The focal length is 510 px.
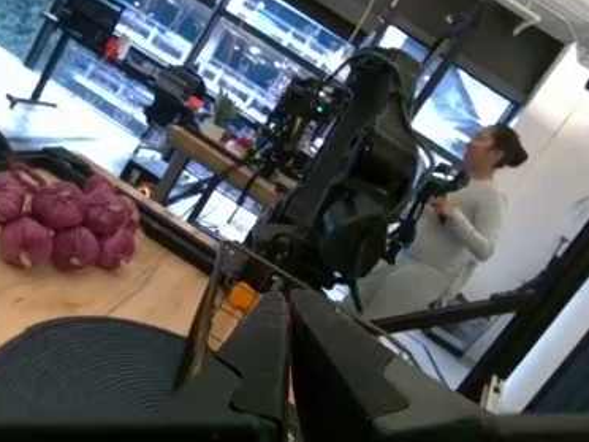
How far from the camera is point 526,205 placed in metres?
4.468

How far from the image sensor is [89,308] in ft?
1.575

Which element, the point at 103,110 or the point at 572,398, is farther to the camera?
the point at 103,110

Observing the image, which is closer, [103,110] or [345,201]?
[345,201]

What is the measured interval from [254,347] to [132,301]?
19.80 inches

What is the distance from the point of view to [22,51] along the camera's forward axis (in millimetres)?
4214

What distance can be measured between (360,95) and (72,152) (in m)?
0.467

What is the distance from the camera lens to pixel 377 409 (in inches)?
2.40

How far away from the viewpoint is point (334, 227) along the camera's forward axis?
0.531 meters

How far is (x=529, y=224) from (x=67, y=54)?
13.496 ft

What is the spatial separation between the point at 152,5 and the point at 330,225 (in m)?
4.155

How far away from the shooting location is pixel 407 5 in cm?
440.9

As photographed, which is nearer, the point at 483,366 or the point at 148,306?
the point at 148,306

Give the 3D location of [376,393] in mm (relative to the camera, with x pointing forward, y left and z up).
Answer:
(65, -10, -21)

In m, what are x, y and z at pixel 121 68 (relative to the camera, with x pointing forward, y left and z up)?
(4.046, 1.413, 1.236)

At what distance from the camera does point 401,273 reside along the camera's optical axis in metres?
2.553

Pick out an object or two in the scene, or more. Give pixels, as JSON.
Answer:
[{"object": "person", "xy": [472, 228]}]

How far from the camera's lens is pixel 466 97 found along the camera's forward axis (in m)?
4.603
